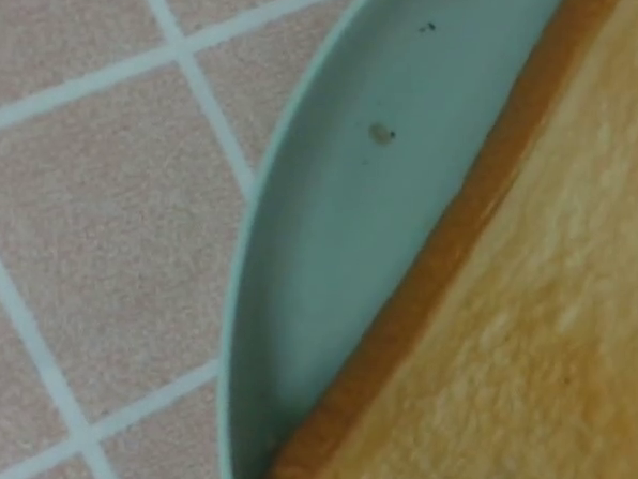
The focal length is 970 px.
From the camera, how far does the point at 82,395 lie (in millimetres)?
156

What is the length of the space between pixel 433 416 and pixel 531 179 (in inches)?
1.72

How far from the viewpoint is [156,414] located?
16.0 cm

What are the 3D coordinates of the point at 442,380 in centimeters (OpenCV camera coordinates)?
(2.0, 2.3, 15.7)

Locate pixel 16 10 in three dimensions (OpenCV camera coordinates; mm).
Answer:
(-46, -35, 155)

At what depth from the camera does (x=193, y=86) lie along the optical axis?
0.17m

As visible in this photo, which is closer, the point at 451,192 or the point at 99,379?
the point at 99,379

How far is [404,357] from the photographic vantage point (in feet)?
0.51

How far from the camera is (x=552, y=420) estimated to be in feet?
0.53

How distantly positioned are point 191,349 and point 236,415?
0.02m

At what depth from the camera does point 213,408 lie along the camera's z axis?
0.16m

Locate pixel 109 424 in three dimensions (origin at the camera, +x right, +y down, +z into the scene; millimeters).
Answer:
(-33, 29, 157)

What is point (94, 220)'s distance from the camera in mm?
158

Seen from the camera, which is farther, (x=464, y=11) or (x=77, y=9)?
(x=464, y=11)

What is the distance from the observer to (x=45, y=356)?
0.15m

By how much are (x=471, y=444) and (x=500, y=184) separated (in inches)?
1.73

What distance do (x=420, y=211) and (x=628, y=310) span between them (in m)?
0.04

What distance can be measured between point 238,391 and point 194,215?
0.03 meters

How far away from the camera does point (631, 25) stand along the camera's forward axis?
0.17 meters

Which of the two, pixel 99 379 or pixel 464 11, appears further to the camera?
pixel 464 11

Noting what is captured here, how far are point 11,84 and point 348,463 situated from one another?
0.255 feet
